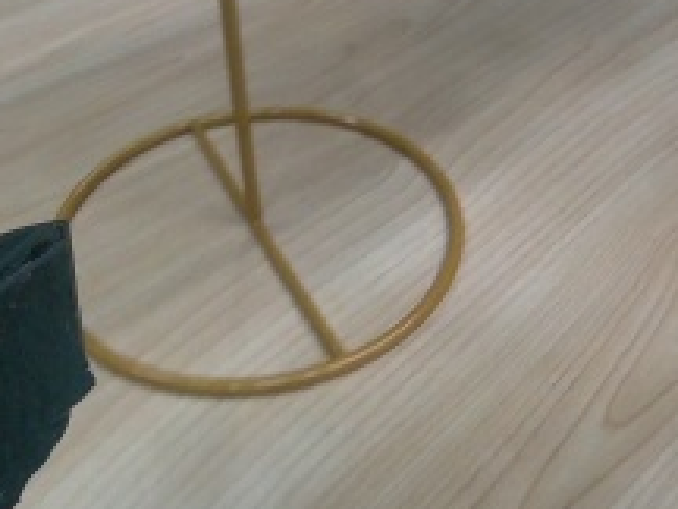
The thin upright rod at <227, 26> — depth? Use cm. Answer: 21.3 centimetres.
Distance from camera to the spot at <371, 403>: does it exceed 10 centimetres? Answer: Yes.
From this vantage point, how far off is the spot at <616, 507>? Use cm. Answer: 18.3 centimetres.
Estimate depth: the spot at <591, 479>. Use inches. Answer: 7.5 inches.
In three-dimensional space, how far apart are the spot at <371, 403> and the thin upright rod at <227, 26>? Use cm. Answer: 12.6 centimetres.
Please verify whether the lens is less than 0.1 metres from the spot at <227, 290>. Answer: No.
